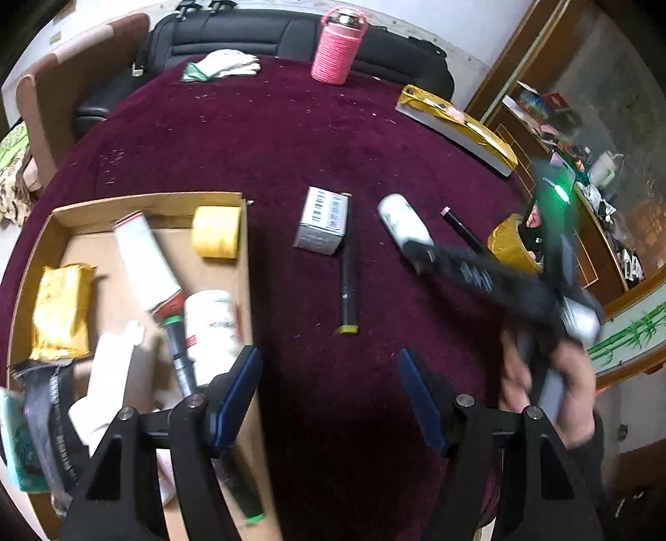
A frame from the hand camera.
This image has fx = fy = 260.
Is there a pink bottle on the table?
Yes, near the far edge.

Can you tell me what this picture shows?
A hand works a black gripper device over a table with a dark purplish-red cloth, where a cardboard box of assorted items sits among markers, small packages and a pink bottle.

Quick one: depth of the cardboard box at pixel (242, 266), in centimeters? Write numbers in words.
sixteen centimetres

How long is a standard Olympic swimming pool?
An Olympic swimming pool is 50 metres long.

The spot at pixel (237, 246) vs the spot at pixel (132, 169), which is nearer the lens?
the spot at pixel (237, 246)

Is it the case that the spot at pixel (188, 422) is closer to the camera than the spot at pixel (283, 217)?
yes

Is it the spot at pixel (280, 262) or the spot at pixel (532, 219) that's farther from the camera?
the spot at pixel (532, 219)

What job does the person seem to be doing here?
They seem to be using hand-held grippers to move small items between the table and an open box.

